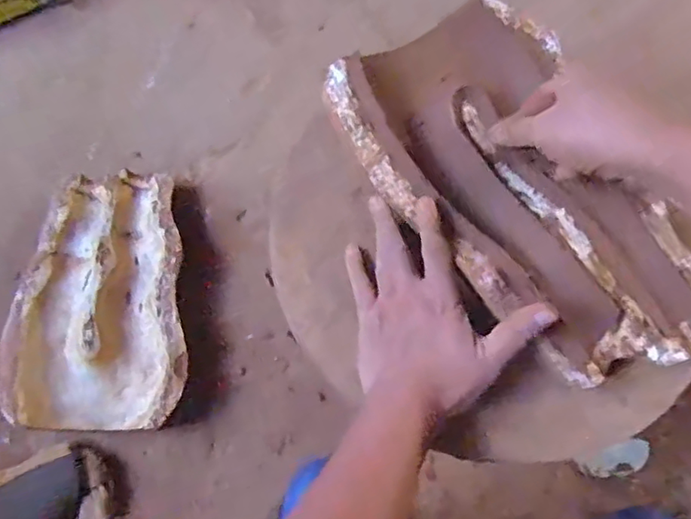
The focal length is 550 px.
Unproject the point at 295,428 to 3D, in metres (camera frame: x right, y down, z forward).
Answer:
(-0.068, 0.220, 0.718)

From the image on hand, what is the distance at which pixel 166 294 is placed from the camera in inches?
26.65

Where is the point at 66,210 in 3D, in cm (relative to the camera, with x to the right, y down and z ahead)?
(-38.9, -6.8, 72.0)

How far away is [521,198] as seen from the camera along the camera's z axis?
0.499 meters

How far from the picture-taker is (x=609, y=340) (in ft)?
1.560

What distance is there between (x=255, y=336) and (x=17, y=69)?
0.633m

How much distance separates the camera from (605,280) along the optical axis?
0.473 m

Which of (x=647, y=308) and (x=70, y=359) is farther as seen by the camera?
(x=70, y=359)

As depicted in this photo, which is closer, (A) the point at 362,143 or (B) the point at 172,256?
(A) the point at 362,143

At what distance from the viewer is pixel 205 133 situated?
0.853 meters

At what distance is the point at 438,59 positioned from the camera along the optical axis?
534mm

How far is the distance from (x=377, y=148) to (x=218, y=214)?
373 millimetres

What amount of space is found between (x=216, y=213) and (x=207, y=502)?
377mm

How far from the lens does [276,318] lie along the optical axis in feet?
2.487

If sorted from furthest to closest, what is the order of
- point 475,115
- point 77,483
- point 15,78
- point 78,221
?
point 15,78
point 78,221
point 77,483
point 475,115

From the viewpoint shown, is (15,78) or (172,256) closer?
(172,256)

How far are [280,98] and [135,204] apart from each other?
12.14 inches

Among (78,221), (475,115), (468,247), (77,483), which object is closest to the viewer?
(468,247)

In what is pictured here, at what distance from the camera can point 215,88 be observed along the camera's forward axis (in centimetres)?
88.9

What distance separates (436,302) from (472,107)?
0.183 m

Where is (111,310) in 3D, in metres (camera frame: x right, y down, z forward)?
(-0.305, 0.066, 0.680)

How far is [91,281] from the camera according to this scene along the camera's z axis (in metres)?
0.678

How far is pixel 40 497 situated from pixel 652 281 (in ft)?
2.159
